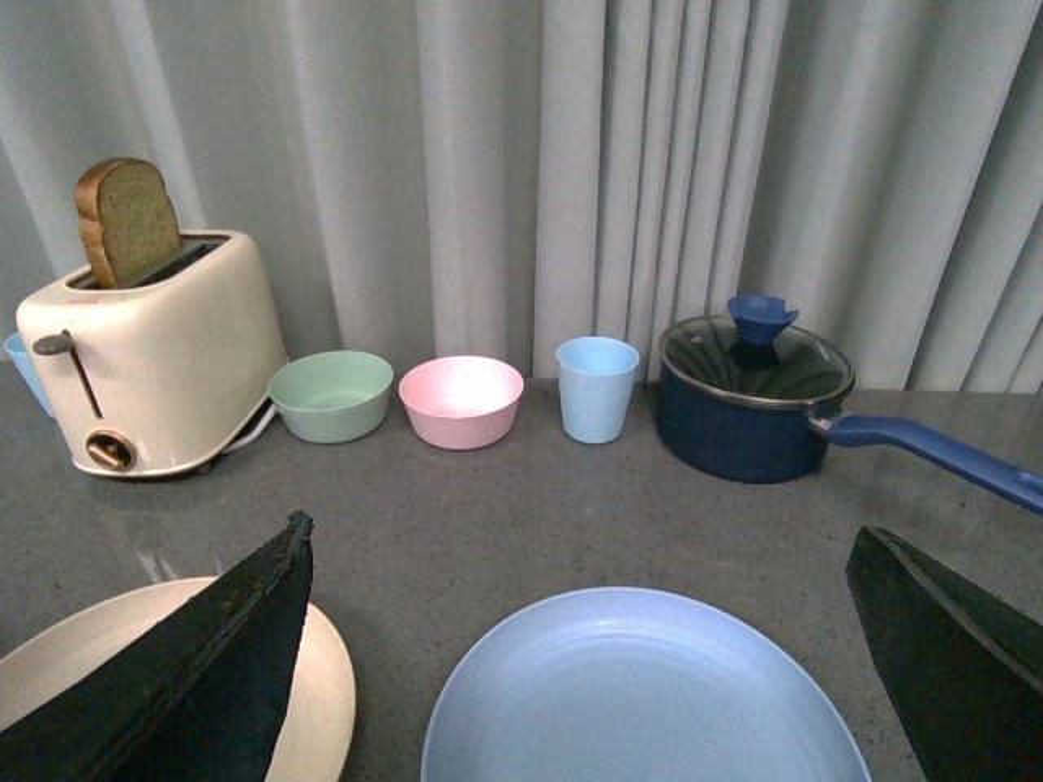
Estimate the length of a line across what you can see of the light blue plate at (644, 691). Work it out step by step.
Actual size ≈ 20.7 cm
Edge pixels: (445, 684), (817, 684)
Size in pixels = 817 − 445 = 372 px
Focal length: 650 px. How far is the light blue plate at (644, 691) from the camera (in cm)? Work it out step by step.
Distance from the camera = focal length × actual size ÷ size in pixels = 650 × 20.7 ÷ 372 = 36.2 cm
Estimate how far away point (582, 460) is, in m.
0.578
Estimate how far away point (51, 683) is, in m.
0.363
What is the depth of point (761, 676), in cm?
37.8
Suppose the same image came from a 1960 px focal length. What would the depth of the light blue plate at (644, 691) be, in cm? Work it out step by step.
Distance from the camera = focal length × actual size ÷ size in pixels = 1960 × 20.7 ÷ 372 = 109.1 cm
